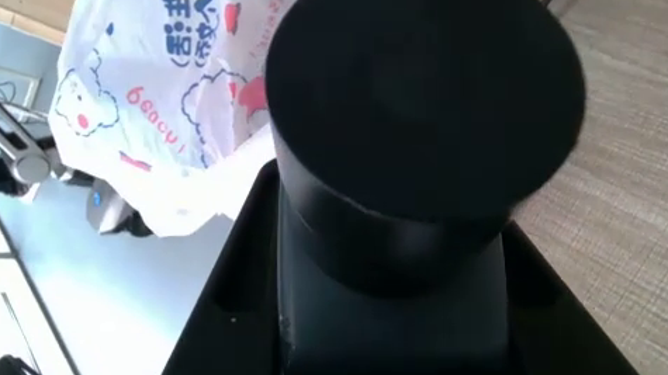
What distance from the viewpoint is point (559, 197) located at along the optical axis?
0.276 meters

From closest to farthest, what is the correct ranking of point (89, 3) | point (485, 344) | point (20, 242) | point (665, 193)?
1. point (485, 344)
2. point (665, 193)
3. point (89, 3)
4. point (20, 242)

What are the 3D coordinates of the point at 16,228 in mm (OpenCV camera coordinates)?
(-1964, 251, 2743)

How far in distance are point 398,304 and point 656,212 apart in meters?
0.238

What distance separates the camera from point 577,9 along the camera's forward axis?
28.4 cm

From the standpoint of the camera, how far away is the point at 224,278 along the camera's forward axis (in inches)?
3.40

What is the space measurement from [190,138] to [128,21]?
116mm

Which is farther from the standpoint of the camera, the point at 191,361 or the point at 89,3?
the point at 89,3

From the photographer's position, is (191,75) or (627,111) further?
(191,75)

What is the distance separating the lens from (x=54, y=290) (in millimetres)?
2306

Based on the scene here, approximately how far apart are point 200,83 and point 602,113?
0.344m

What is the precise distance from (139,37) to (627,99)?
36.5 cm

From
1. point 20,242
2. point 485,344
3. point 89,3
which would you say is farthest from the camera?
point 20,242

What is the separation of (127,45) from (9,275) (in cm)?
284.4

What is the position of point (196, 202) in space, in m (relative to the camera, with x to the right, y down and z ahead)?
(-0.091, 0.010, 0.297)

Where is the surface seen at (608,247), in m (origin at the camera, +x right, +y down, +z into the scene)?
(0.155, 0.034, 0.258)

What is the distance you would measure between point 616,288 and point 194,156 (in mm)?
353

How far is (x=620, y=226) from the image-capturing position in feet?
0.838

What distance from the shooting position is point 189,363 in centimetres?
7.2

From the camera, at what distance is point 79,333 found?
209.8 cm

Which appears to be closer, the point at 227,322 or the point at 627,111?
the point at 227,322

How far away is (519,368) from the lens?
0.074 meters

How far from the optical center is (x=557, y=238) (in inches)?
10.79
